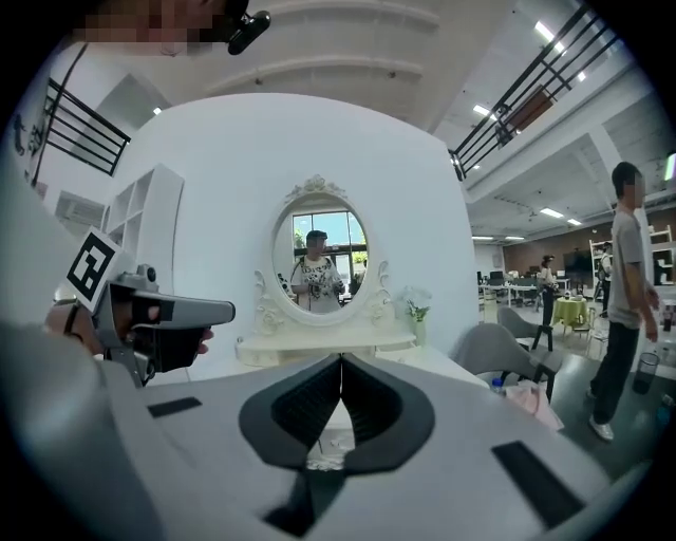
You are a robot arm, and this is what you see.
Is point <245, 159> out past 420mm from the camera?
yes
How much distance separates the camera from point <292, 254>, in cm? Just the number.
76.3
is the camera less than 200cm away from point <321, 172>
yes
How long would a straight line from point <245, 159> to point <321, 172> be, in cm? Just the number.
51.0
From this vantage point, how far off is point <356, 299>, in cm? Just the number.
70.5
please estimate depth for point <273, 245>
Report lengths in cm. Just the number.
73.5
